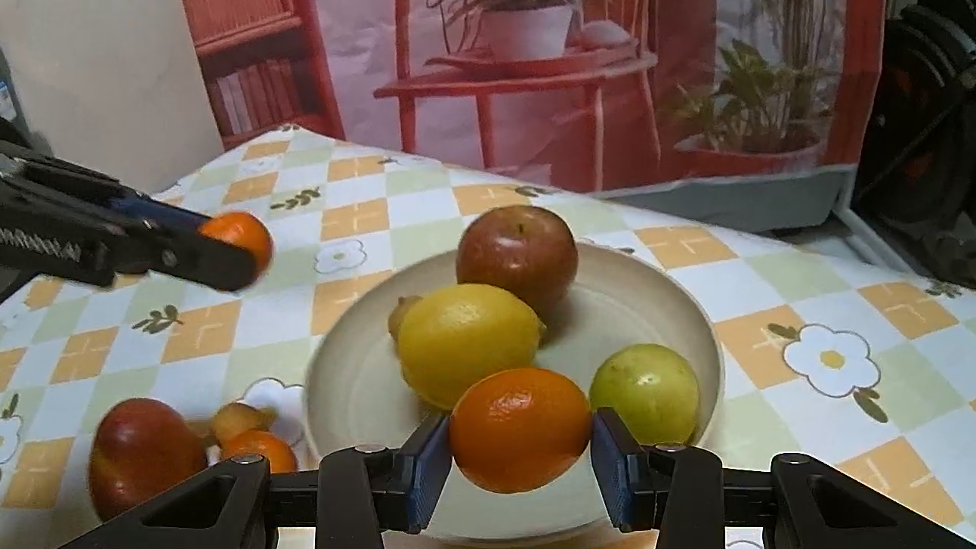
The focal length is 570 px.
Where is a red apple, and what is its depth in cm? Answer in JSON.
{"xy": [146, 449], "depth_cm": 19.2}
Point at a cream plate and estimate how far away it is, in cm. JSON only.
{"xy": [620, 302], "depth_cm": 30.7}
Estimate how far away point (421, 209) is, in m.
0.437
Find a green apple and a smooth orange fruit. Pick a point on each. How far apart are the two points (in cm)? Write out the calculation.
Green apple: at (650, 384), depth ≈ 21.7 cm
Smooth orange fruit: at (519, 429), depth ≈ 12.9 cm
Gap in the image plane ≈ 5.1 cm
Depth gap = 21.7 − 12.9 = 8.8 cm
Straight-line distance = √(gap in the image plane² + depth gap²) = √(5.1² + 8.8²) = 10.2 cm
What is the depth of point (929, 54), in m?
0.827
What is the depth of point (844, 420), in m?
0.236
